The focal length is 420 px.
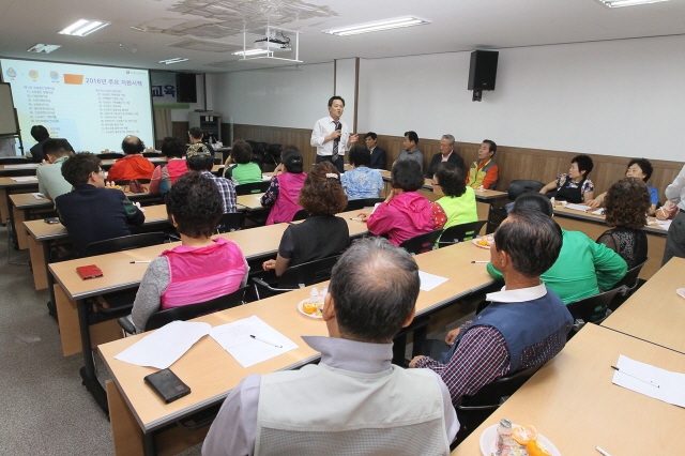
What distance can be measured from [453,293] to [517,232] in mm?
873

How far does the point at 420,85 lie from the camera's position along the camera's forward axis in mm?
7473

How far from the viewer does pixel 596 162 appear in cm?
565

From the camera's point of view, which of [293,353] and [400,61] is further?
[400,61]

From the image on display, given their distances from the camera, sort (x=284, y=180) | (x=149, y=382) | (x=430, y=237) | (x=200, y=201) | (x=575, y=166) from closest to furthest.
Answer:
(x=149, y=382)
(x=200, y=201)
(x=430, y=237)
(x=284, y=180)
(x=575, y=166)

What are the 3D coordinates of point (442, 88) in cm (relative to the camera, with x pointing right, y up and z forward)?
(172, 239, 716)

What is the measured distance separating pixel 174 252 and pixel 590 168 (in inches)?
208

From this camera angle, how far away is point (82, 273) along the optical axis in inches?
88.4

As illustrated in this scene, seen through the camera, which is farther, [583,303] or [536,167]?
[536,167]

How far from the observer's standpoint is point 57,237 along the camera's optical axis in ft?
10.0

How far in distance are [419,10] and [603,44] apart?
2930 mm

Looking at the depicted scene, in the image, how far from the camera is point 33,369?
274cm

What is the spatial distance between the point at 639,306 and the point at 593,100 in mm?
4388

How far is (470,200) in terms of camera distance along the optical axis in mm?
3678

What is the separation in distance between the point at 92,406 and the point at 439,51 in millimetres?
6740

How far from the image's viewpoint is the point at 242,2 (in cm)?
409

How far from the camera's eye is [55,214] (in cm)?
481

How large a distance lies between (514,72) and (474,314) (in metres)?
4.38

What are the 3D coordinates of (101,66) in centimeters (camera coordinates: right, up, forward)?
(-505, 337, 874)

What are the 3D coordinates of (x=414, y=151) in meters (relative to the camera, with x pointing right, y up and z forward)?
(1.26, 1.34, 7.30)

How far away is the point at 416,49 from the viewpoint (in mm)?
6781

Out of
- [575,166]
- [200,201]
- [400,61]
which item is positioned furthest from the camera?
[400,61]

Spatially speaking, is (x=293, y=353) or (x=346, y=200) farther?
(x=346, y=200)
